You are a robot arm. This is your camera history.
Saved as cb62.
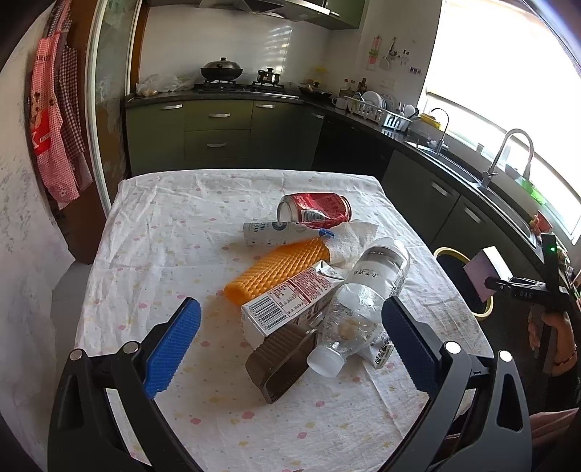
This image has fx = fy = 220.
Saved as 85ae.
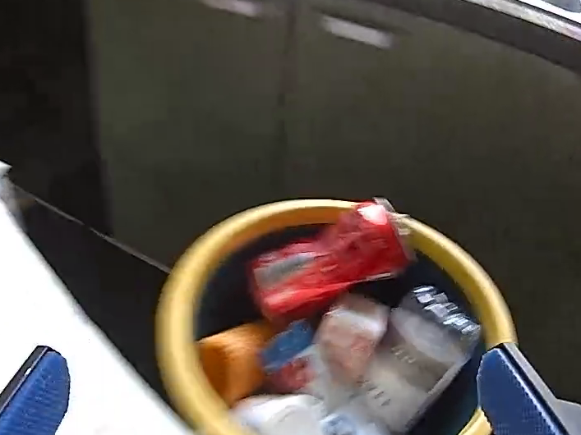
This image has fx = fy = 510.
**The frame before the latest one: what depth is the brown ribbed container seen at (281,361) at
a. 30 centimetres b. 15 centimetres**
b

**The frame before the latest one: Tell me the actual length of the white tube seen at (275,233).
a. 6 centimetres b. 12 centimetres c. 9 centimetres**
b

